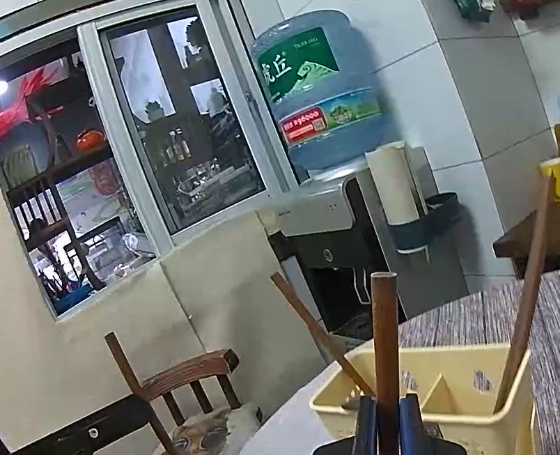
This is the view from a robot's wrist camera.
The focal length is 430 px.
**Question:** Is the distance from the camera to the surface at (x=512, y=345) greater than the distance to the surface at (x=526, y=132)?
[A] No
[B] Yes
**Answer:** [A]

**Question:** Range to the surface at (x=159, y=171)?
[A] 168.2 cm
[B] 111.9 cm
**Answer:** [B]

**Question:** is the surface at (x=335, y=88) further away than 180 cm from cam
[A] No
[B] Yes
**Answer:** [A]

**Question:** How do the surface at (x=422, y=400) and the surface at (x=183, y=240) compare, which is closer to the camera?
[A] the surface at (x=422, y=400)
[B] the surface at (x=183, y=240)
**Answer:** [A]

